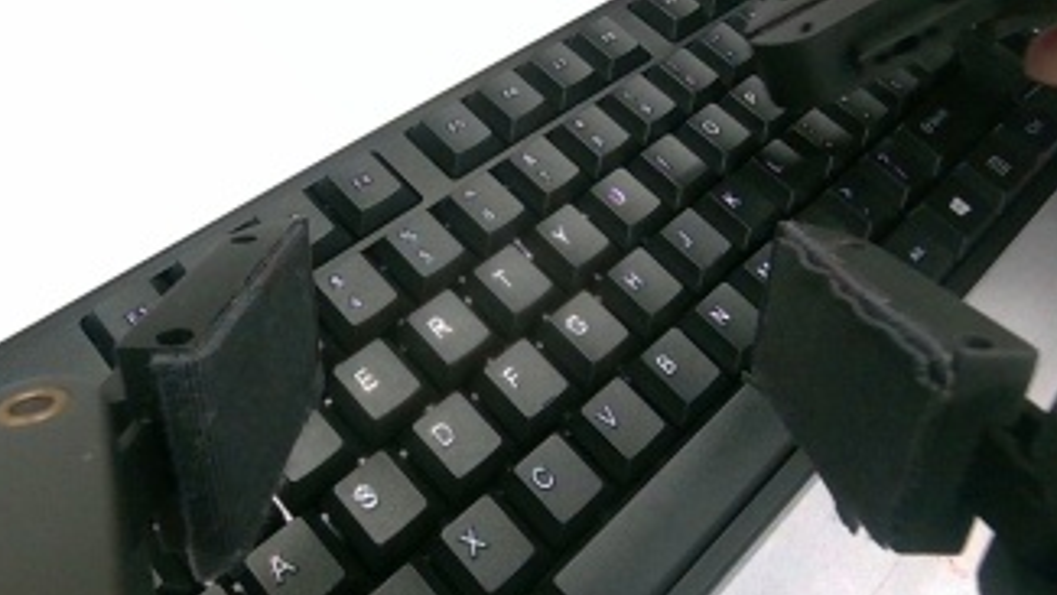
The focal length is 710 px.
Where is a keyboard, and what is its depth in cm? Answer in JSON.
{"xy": [544, 466], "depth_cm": 13.7}
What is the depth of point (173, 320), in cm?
8.1
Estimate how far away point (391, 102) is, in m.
0.206
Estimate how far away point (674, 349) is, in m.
0.153
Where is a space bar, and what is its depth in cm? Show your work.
Pixel: (632, 560)
Edge pixels: (639, 492), (698, 552)
Size in the image = sqrt((698 - 639)^2 + (552 - 492)^2) = 84 px
Real size: about 1.6 cm
Depth = focal length * real size / size in the image = 710 * 1.6 / 84 = 13.5 cm
